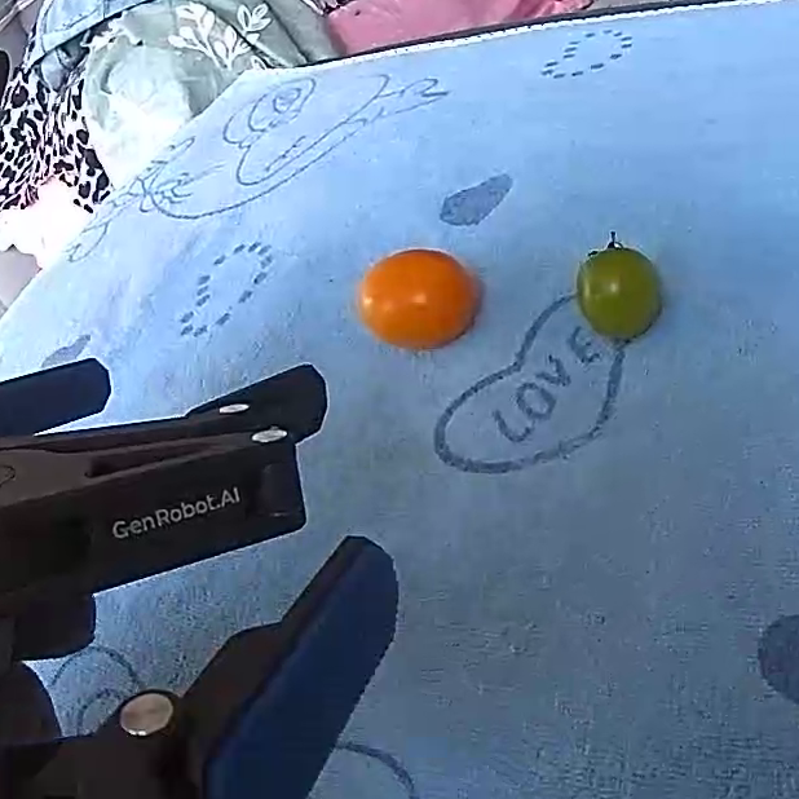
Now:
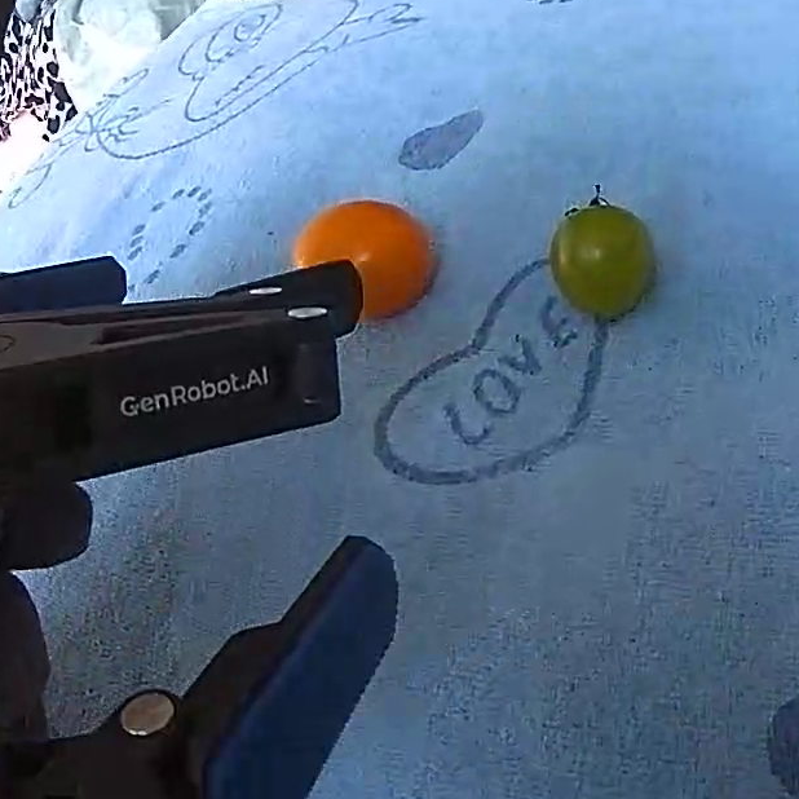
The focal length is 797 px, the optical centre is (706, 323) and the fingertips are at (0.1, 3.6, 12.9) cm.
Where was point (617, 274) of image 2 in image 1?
[631, 304]
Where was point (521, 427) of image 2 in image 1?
[557, 426]
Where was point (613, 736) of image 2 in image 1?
[632, 656]
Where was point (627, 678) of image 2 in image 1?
[643, 612]
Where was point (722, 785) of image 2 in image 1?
[721, 688]
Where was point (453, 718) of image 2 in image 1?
[502, 651]
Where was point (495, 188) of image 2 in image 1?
[526, 238]
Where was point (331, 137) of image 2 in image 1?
[377, 198]
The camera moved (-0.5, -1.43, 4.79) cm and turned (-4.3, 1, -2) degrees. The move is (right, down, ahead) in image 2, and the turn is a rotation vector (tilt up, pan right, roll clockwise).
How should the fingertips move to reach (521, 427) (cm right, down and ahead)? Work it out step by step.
In image 1: (557, 426)
Lens distortion: small
With the camera's turn undone = (557, 426) rotated by (4.3, -1, 2) degrees = (541, 360)
Parallax in y = 360 - 427 = -67 px
Pixels from centre = 360 - 323 = 37 px
Depth = (focal length * move down - pixels from centre * move ahead) / parallax = (797 * (-1.43) - 37 * 4.79) / (-67) = (-1139.71 - 177.23) / (-67) = -1316.94 / (-67) = 19.7 cm
Right of the camera = (x - centre x) * depth / focal length = (521 - 706) * 19.7 / 797 = -4.6 cm
Down from the camera = (y - centre y) * depth / focal length = (427 - 323) * 19.7 / 797 = 2.6 cm
Offset = (right, down, depth) - fingertips = (-4.6, 2.6, 19.7) - (0.1, 3.6, 12.9) = (-4.7, -1.0, 6.8) cm
Between the fingers? no
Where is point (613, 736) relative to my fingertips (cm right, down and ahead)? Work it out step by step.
In image 1: (632, 656)
Lens distortion: too large to triangulate
Depth ~ 14.1 cm
Right of the camera ~ -1.8 cm
Down from the camera ~ 8.1 cm
Offset = (right, down, depth) - fingertips = (-1.8, 8.1, 14.1) - (0.1, 3.6, 12.9) = (-1.9, 4.5, 1.2) cm
Between the fingers? no
